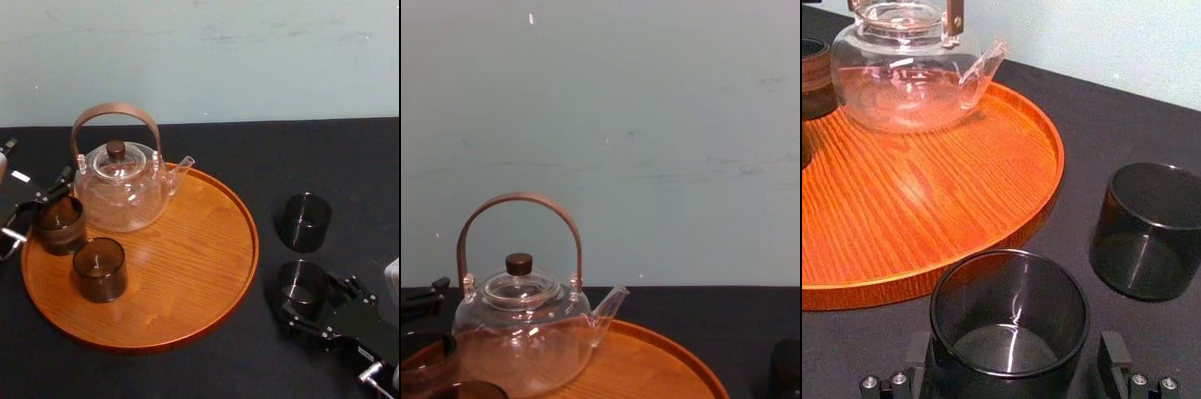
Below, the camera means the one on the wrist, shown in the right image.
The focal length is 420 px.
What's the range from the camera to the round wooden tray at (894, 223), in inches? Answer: It's 11.5 in away.
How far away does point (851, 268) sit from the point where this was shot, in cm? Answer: 25.4 cm from the camera.
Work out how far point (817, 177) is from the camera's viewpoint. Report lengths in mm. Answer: Approximately 329 mm.
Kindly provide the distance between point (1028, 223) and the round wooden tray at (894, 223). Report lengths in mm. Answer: It's about 94 mm.
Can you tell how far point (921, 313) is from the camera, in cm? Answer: Close to 23.2 cm.
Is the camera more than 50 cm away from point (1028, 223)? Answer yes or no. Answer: No.
